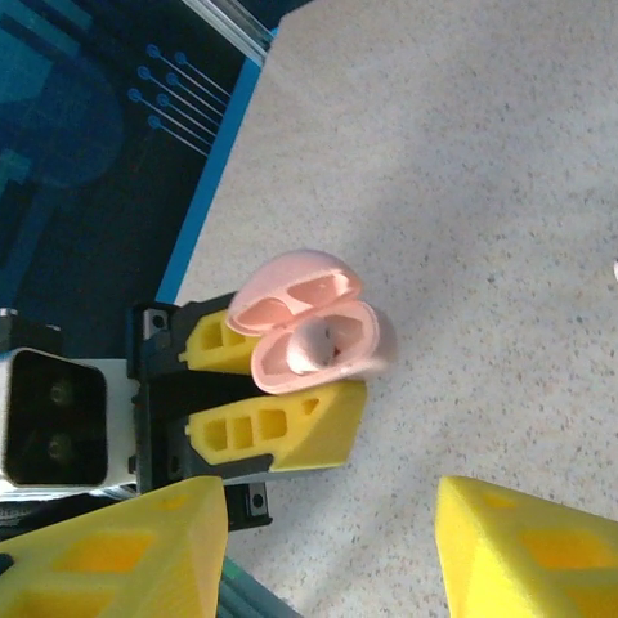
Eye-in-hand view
**Photographed from the same distance, which would take up more pixels in the image, the whitish earbud seen at <310, 348> or the pale pink case seen at <304, 283>?**
the pale pink case

**Which would be easier to squeeze onto a nearly full shelf, the whitish earbud seen at <310, 348> or the pale pink case seen at <304, 283>?**
the whitish earbud

